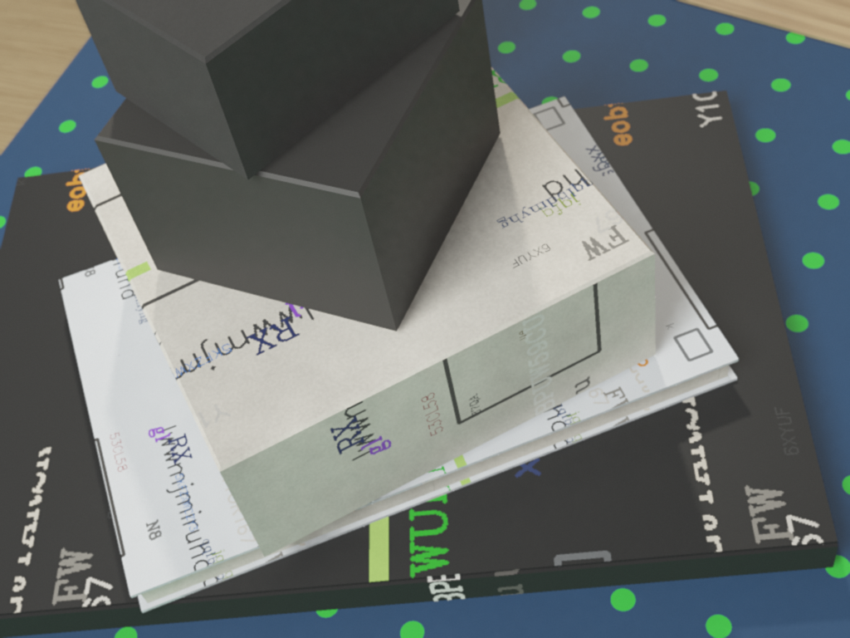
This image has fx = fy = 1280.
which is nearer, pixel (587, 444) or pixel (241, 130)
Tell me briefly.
Pixel (241, 130) is closest.
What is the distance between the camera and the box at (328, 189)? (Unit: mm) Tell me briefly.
Depth: 278 mm.
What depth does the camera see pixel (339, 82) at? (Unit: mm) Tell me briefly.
287 mm from the camera.
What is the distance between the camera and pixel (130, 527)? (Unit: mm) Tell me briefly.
Its depth is about 343 mm.
